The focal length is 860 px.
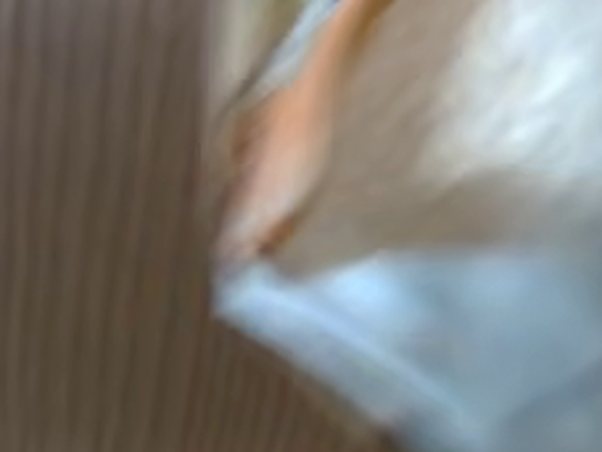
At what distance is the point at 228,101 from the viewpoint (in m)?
0.135

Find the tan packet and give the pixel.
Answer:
(595, 302)

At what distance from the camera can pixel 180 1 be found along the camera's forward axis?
0.128 meters

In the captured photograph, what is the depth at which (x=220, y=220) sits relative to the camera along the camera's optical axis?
0.476ft

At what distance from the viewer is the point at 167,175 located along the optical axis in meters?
0.142

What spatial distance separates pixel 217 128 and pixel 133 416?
0.200 ft

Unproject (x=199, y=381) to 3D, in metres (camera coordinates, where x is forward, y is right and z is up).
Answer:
(0.161, -0.018, -0.029)

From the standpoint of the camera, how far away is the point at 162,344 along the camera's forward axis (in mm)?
157

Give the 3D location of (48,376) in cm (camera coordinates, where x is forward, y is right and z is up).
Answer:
(16.2, -4.4, -2.7)

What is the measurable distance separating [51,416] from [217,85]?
0.239 ft

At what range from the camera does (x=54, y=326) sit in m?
0.156

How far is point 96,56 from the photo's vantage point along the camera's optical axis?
13.3 cm

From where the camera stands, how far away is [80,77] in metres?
0.135
